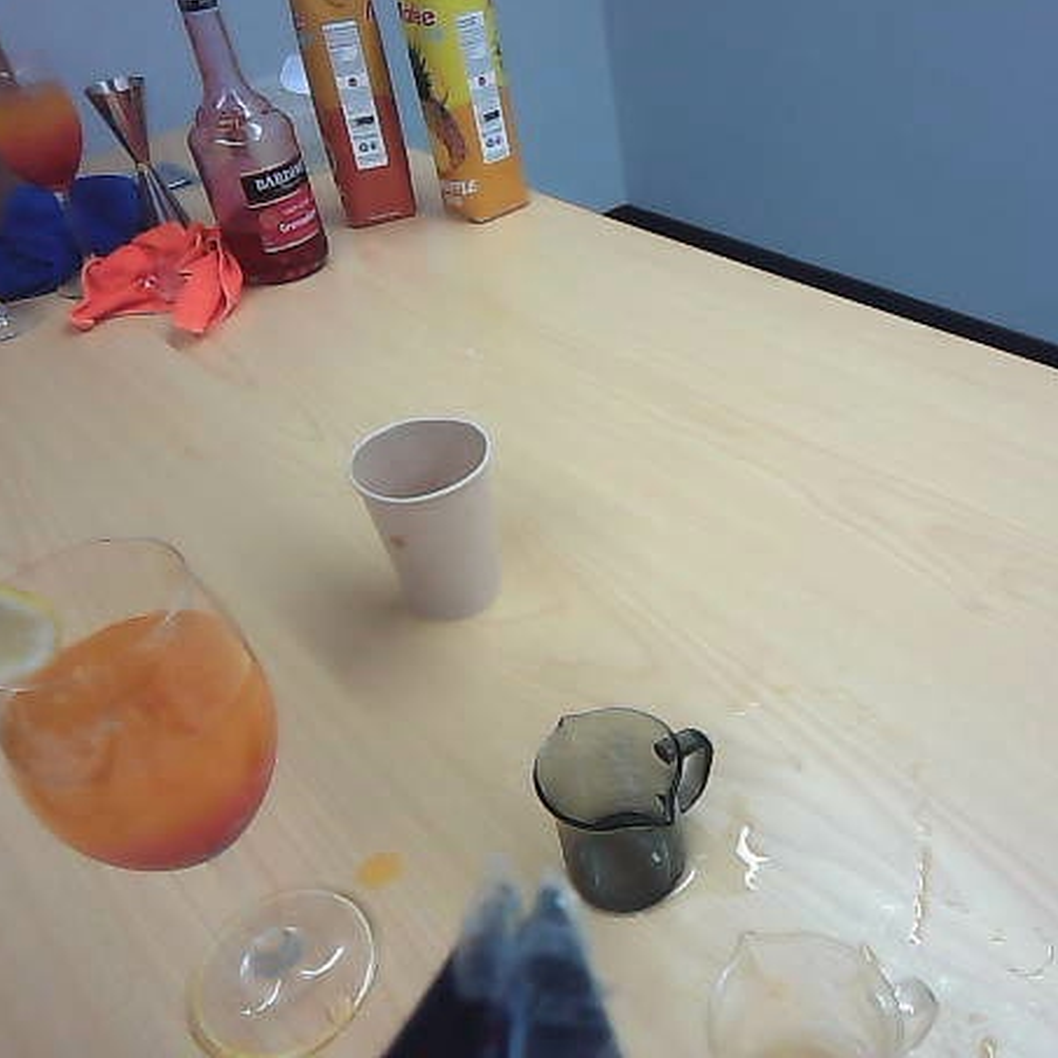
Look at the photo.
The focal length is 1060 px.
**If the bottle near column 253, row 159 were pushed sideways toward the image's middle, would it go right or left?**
right

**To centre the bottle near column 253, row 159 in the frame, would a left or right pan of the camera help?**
left

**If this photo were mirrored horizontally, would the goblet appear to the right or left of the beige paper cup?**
right

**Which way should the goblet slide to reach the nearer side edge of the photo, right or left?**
left

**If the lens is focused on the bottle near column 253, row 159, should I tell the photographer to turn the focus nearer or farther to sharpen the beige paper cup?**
nearer

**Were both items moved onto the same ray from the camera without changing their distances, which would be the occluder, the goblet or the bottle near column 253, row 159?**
the goblet

